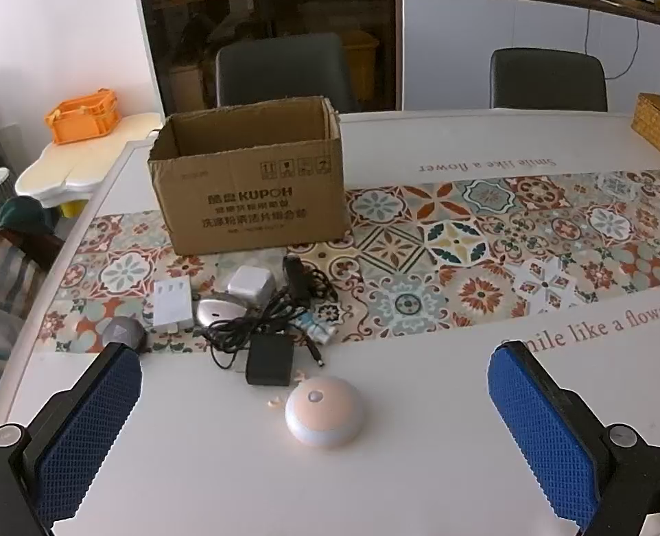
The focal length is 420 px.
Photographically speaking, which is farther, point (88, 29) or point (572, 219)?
point (88, 29)

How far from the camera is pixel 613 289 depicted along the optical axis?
465 millimetres

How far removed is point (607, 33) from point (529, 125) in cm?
80.1

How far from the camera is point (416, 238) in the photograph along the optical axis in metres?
0.56

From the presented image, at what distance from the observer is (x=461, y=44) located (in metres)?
1.17

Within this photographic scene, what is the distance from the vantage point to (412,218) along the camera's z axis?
0.60m

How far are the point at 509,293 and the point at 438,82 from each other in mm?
1009

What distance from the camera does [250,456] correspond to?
35.3cm

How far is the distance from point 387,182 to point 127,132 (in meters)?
1.29

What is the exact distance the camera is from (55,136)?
4.756ft

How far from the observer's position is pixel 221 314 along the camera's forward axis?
44.3 centimetres

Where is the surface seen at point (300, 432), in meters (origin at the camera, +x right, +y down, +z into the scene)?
(-0.025, 0.143, 0.348)

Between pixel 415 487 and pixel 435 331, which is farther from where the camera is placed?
pixel 435 331

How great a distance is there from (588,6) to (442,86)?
0.65 metres

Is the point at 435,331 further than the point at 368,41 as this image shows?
No

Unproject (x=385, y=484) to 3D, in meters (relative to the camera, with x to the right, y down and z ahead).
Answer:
(0.048, 0.187, 0.330)

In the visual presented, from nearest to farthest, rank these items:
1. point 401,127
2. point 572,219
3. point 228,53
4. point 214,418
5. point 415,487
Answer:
point 415,487
point 214,418
point 572,219
point 401,127
point 228,53

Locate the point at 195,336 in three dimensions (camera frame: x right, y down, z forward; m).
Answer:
(-0.150, 0.079, 0.456)

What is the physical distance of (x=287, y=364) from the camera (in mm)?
396

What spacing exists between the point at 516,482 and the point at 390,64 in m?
1.36

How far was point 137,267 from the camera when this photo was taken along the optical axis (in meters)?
0.55

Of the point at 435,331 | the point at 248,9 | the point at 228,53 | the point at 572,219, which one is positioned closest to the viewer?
the point at 435,331

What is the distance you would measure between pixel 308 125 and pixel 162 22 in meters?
1.01
